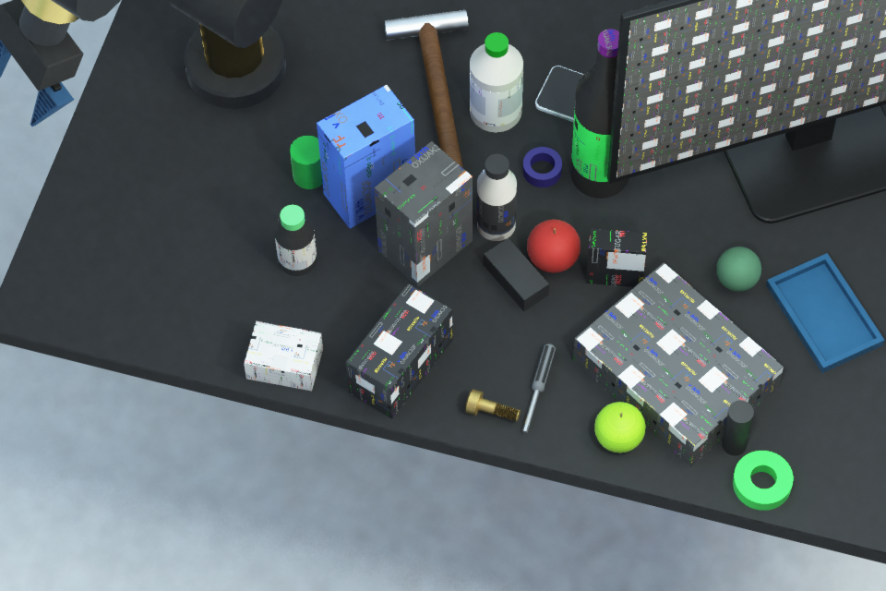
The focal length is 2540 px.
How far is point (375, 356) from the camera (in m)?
3.079
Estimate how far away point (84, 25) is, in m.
4.311
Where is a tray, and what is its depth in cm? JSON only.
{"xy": [824, 312], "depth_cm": 319.2}
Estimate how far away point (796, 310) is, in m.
3.194
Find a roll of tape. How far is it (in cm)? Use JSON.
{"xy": [542, 177], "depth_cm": 327.6}
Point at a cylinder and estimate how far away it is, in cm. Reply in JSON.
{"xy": [306, 162], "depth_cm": 324.3}
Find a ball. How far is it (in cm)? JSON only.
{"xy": [738, 269], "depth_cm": 316.7}
